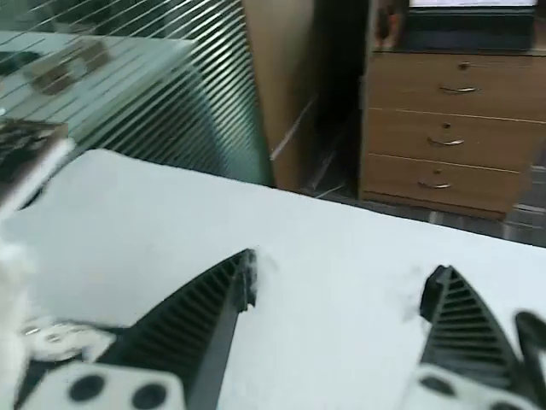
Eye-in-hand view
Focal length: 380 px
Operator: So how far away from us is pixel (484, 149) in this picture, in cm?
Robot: ~121.6 cm
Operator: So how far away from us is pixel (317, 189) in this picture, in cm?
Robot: ~158.3 cm
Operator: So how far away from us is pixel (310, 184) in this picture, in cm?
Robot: ~160.6 cm
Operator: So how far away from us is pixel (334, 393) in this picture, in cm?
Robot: ~36.7 cm
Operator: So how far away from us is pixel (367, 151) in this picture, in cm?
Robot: ~137.4 cm
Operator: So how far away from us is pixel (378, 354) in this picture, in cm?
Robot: ~38.6 cm
